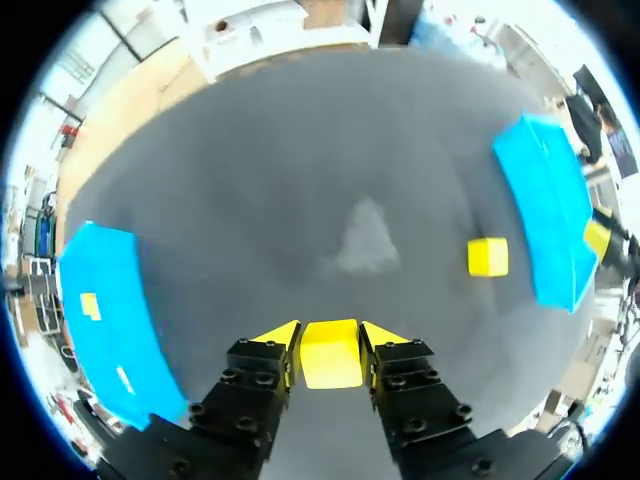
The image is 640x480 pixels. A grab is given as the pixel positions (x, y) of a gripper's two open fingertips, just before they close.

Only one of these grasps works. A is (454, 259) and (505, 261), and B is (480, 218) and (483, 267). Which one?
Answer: A

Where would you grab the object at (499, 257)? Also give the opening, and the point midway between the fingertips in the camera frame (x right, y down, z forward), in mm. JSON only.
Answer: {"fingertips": [[479, 294], [482, 221]], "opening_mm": 74, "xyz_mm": [153, 14, 171]}

